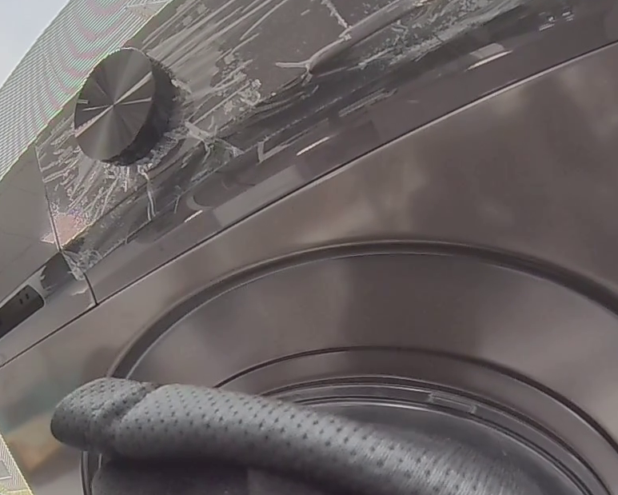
The spot at 520,229 is how far from the spot at 403,194 in cm? Answer in JSON.
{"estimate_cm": 4.8}
Could you work out the distance between the spot at 105,285 and the spot at 394,295 in cm? Answer in JSON.
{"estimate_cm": 15.7}
Need the closer of the spot at 372,193 and the spot at 105,285 to the camera. Answer in JSON.
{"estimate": "spot at 372,193"}
depth of the spot at 49,327 relative to the spot at 394,295, how much more
[cm] Answer in JSON.
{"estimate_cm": 4.8}
Which lies at a shorter distance from the camera: the spot at 105,221 or the spot at 520,229? Answer in JSON.
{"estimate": "spot at 520,229"}
What's the camera depth reading for the spot at 403,194 in cm? Answer in JSON.
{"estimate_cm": 17.8}
Distance between the spot at 105,221 and the spot at 372,193 please
[cm] Answer in JSON.
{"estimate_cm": 13.6}
